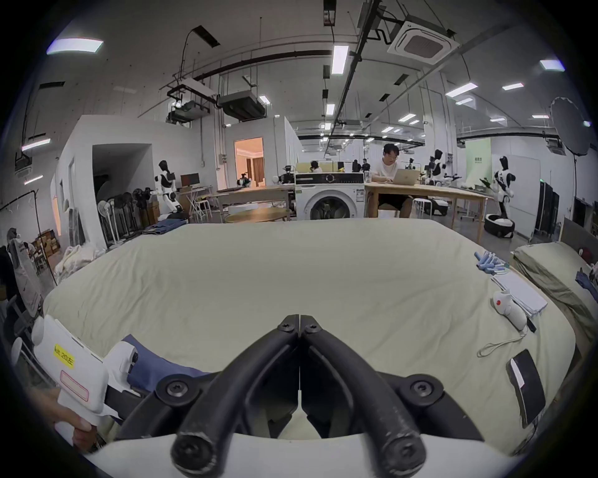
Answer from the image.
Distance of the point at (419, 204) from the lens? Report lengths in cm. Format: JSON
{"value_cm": 258.8}
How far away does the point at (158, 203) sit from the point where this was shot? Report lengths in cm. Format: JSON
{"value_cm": 382.4}
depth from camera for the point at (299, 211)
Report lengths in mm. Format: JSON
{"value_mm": 1505}
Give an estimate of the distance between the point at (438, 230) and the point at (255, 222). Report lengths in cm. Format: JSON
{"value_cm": 104.9}
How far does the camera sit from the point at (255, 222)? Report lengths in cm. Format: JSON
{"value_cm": 105.8}
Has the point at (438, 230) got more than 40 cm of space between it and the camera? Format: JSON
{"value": true}
